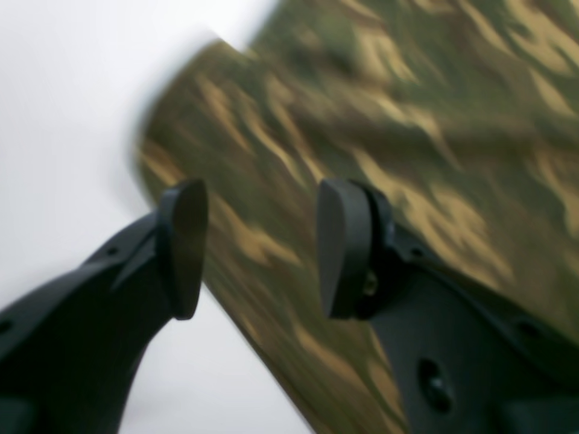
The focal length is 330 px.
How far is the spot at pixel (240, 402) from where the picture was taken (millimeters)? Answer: Looks like 231 mm.
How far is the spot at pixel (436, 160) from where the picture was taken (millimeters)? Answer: Looks like 218 mm.
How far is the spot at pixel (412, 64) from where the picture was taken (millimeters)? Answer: Looks like 219 mm.
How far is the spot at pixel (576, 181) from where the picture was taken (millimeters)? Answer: Looks like 209 mm.
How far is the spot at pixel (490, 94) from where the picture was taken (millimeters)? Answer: Looks like 212 mm.
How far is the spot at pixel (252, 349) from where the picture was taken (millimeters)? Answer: Looks like 233 mm.
